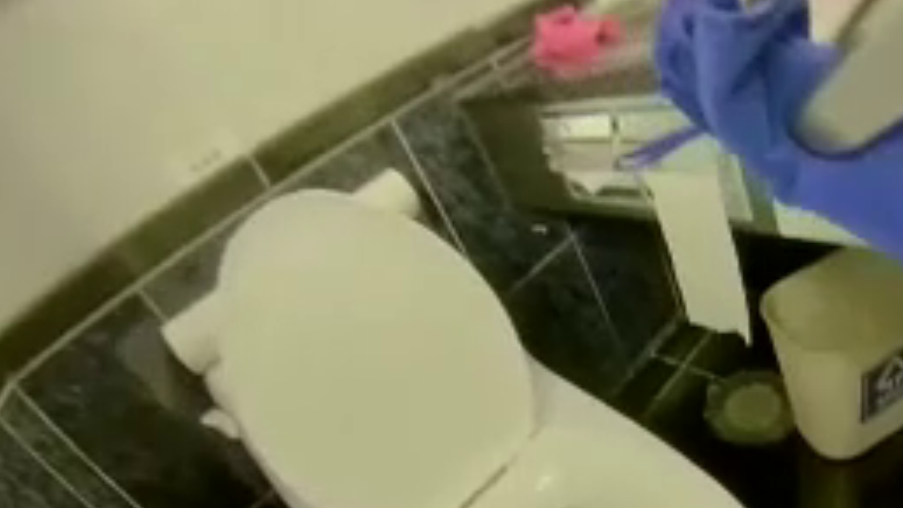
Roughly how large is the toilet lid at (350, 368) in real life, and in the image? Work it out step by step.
Physical span: about 34.4 cm
Edge pixels: (260, 459), (461, 258)
Span in the image = sqrt((461 - 260)^2 + (459 - 258)^2) = 284 px
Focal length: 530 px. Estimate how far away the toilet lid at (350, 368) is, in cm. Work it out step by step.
Depth = focal length * physical span / span in the image = 530 * 34.4 / 284 = 64.2 cm
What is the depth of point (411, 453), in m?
0.642
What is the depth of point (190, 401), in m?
0.709
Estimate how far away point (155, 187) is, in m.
0.642
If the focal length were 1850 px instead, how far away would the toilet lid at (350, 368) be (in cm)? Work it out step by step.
Depth = focal length * physical span / span in the image = 1850 * 34.4 / 284 = 224.1 cm
